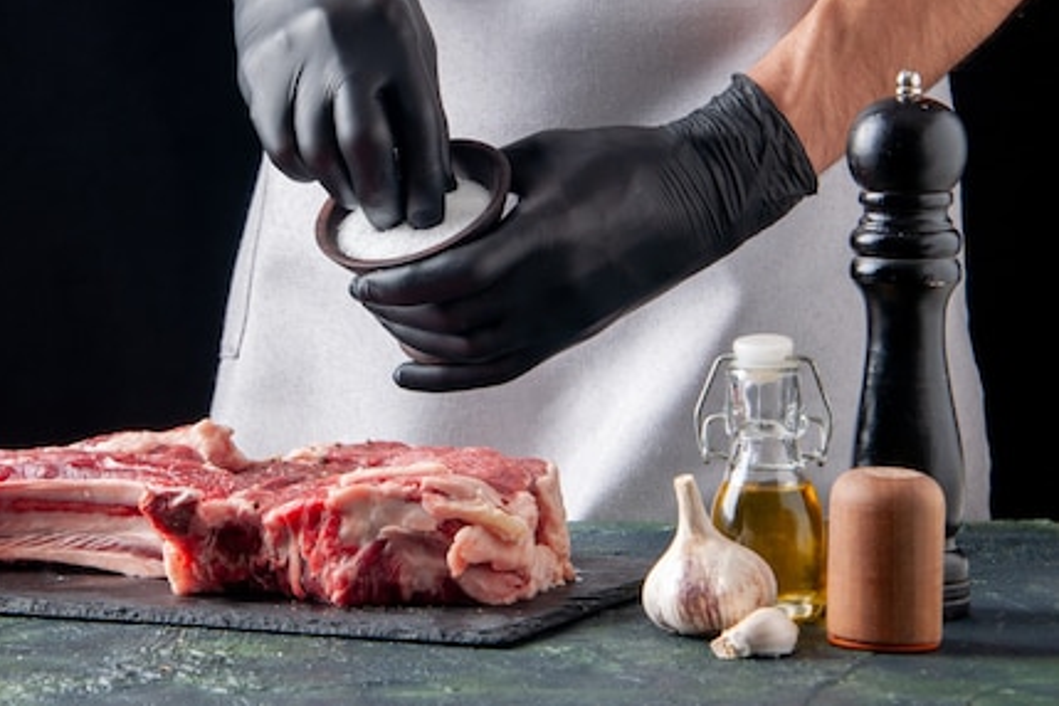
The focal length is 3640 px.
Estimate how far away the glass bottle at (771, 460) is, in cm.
175.7
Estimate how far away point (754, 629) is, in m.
1.659
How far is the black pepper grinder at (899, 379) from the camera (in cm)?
173.7
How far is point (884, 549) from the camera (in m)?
1.668
